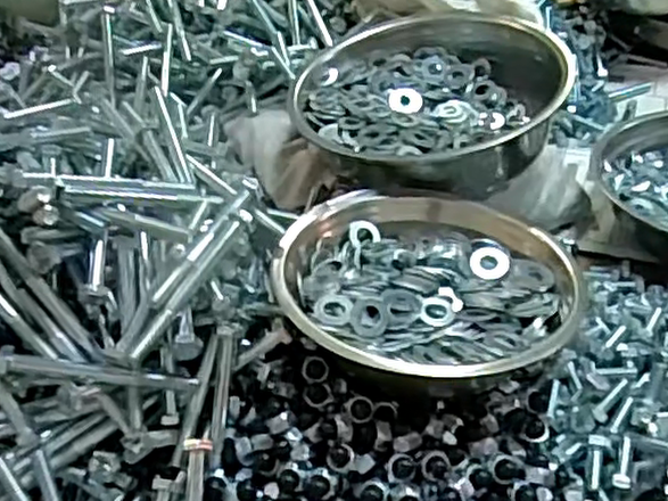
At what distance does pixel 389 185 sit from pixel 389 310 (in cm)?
17.1

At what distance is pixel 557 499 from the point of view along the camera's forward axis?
1.380ft

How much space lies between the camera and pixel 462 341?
0.43 m

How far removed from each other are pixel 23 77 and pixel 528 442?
0.63 meters

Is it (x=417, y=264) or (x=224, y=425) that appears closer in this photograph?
(x=224, y=425)

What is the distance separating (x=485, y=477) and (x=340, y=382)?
10.0 cm

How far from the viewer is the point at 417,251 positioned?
1.668 ft

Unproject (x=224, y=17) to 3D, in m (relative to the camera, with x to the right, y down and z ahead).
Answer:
(-0.106, -0.227, 0.758)

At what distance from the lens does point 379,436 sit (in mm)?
428

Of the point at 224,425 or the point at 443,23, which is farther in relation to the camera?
the point at 443,23

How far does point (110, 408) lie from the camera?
1.442ft

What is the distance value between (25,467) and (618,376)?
349 mm

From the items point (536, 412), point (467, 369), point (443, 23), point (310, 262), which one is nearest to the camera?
point (467, 369)

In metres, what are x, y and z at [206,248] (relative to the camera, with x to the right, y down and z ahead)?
(-0.073, -0.001, 0.448)

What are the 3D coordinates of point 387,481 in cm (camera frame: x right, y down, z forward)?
(2.9, 12.5, 41.8)

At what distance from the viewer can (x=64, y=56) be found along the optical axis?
0.79 metres

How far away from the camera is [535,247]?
1.638 feet

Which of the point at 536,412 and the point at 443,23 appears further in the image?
the point at 443,23

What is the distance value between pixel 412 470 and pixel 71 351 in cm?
20.1

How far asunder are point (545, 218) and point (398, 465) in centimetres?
30.7

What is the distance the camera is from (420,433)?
438mm

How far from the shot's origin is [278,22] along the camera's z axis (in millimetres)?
762

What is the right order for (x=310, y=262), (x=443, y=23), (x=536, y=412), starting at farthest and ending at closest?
(x=443, y=23) → (x=310, y=262) → (x=536, y=412)
